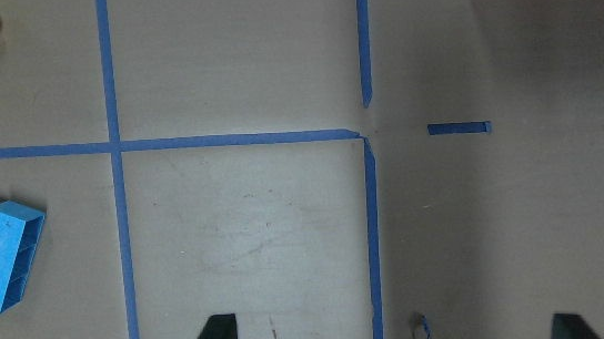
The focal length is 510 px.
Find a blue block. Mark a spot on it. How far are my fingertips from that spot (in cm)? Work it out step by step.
Where the fingertips would meet: pixel (398, 321), depth ≈ 16.0 cm
Blue block: pixel (17, 252), depth ≈ 46.9 cm
Forward = object depth − fingertip depth = 46.9 − 16.0 = 30.9 cm
Right of the fingertips ≈ -32.4 cm
Down from the fingertips ≈ 4.8 cm
Distance = √(forward² + right² + down²) = √(30.9² + (-32.4)² + 4.8²) = 45.0 cm
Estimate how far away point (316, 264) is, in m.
0.502
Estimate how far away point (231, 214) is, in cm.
49.6
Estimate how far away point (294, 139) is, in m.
0.489
